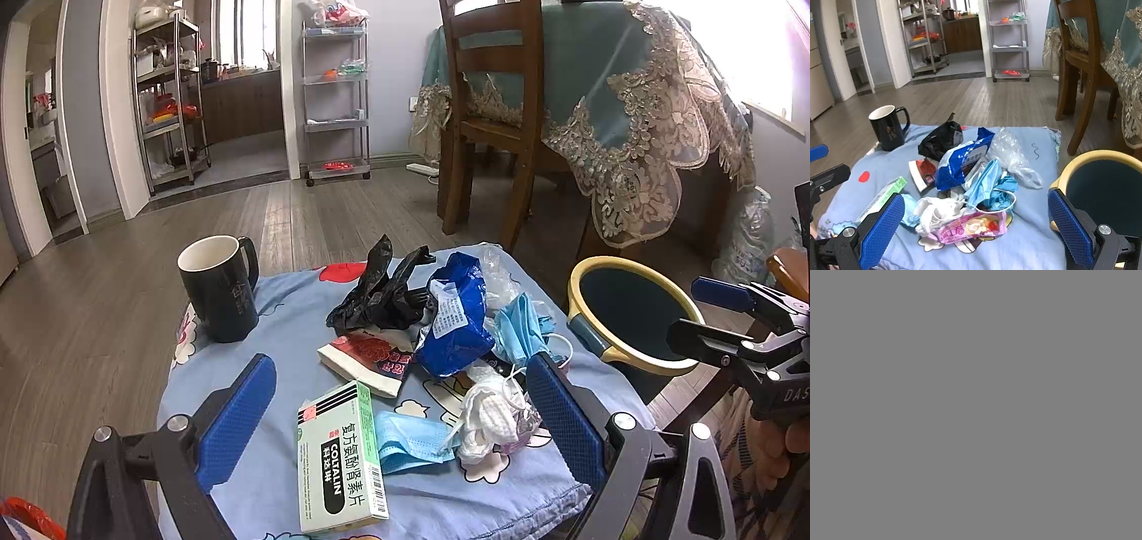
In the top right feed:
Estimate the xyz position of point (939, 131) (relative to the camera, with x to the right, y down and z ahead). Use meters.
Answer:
(-0.070, -0.007, 0.347)

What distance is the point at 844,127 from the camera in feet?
4.624

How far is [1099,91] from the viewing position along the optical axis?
4.128 feet

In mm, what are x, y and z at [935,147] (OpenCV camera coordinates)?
(-79, 23, 343)

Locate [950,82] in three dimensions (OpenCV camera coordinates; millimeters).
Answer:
(-267, -548, 1823)

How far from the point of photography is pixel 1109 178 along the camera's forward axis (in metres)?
0.325

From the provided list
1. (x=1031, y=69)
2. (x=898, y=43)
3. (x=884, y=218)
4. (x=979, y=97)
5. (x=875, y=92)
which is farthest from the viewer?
(x=875, y=92)

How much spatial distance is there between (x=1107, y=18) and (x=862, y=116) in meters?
1.903

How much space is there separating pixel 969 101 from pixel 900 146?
2.996 ft

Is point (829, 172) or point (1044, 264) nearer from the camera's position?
point (829, 172)

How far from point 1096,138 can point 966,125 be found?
0.734 metres

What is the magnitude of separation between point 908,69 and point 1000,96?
155.3 centimetres

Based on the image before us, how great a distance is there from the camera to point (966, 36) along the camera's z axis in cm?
323.5

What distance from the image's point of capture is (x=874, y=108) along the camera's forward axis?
1646 millimetres

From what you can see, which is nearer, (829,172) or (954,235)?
(829,172)

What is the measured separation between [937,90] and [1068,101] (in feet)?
3.959

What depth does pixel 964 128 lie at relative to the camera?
530 mm

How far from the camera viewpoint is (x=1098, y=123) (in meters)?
0.880

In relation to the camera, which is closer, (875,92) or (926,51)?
(875,92)

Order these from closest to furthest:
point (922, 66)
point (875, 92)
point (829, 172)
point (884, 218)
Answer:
point (884, 218)
point (829, 172)
point (875, 92)
point (922, 66)

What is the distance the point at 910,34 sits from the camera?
217.1 cm

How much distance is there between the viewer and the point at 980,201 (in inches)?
9.68

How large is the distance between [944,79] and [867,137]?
1134 millimetres
